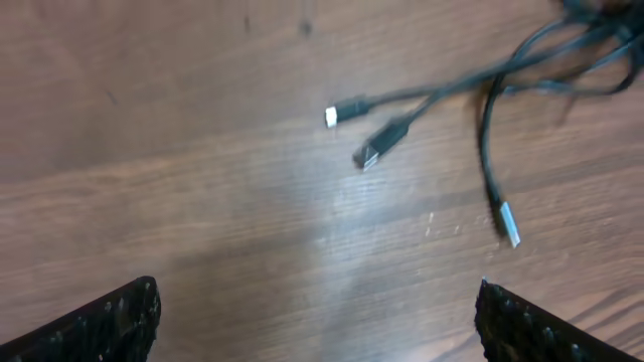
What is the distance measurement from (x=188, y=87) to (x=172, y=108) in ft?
0.058

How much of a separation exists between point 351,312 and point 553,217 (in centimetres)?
15.7

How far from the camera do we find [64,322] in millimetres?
65

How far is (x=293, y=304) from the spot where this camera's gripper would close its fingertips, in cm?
12.4

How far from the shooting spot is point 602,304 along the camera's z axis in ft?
0.729

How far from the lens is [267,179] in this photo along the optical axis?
8.62 inches

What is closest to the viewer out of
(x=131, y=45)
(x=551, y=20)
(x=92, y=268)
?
(x=92, y=268)

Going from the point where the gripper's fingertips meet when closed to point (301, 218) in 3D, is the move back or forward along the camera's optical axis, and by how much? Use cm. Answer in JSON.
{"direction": "forward", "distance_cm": 12.2}

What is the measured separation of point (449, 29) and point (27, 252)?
324 millimetres

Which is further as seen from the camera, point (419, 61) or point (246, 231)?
point (419, 61)

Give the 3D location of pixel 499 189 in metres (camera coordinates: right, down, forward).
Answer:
(0.124, 0.006, 0.228)

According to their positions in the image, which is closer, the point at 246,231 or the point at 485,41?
the point at 246,231

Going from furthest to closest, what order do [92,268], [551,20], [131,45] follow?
[551,20]
[131,45]
[92,268]

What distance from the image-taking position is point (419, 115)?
0.233 metres

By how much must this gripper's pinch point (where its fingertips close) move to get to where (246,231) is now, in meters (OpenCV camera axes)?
(-0.049, -0.001, 0.118)

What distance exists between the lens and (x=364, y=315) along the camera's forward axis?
21.1cm

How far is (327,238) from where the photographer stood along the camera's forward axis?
21.6cm

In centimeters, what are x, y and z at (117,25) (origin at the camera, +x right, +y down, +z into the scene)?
(-14.5, -11.0, 22.8)

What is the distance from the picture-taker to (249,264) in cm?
21.1

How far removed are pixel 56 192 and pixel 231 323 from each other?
141 mm

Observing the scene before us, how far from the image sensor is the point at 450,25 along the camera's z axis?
24.4 cm

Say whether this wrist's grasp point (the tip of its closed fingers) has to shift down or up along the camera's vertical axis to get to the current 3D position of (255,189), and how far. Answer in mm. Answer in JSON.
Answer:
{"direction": "up", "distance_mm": 28}

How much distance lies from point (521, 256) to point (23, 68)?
0.362m

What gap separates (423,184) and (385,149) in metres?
0.036

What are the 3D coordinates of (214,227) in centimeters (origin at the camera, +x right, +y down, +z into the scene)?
(-7.0, 3.0, 21.3)

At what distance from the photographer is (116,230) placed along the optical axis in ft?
0.684
